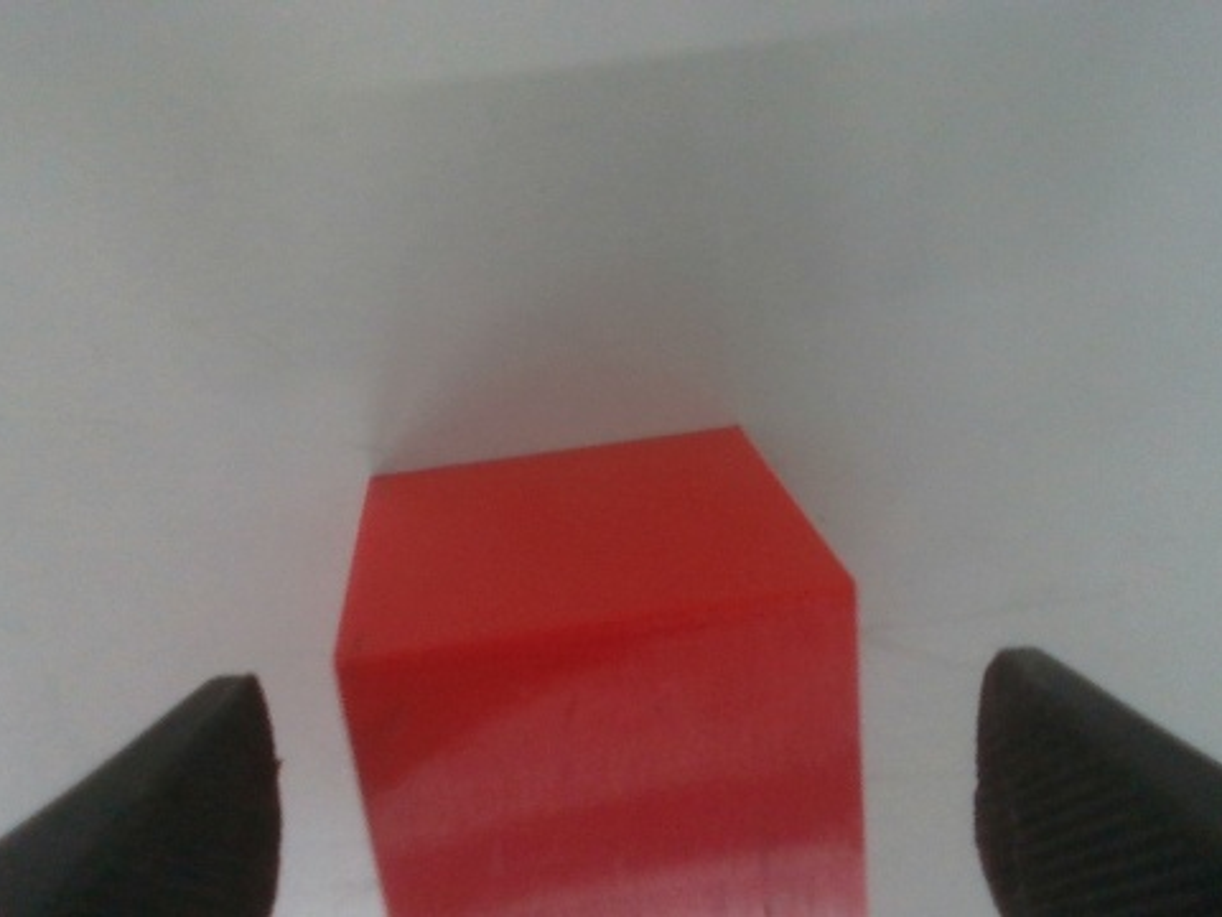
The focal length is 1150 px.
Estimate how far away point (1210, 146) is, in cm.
15.5
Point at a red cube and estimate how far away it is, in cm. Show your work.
Location: (596, 645)
Edge pixels: (342, 685), (854, 669)
Size in pixels = sqrt((854 - 342)**2 + (685 - 669)**2) = 512 px
Physical size ~ 5.0 cm
Distance from the camera = focal length * physical size / size in pixels = 1150 * 5.0 / 512 = 11.2 cm
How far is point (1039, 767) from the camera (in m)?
0.103
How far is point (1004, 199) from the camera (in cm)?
15.4
